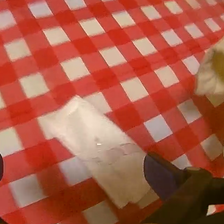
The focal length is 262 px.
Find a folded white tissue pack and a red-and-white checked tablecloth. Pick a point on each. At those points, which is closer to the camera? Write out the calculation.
Folded white tissue pack: at (98, 147), depth ≈ 24.8 cm
Red-and-white checked tablecloth: at (11, 66), depth ≈ 31.0 cm
Depths: 24.8 < 31.0
Closer: folded white tissue pack
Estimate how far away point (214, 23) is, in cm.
41.0
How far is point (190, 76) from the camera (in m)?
0.339
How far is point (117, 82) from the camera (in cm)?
31.6
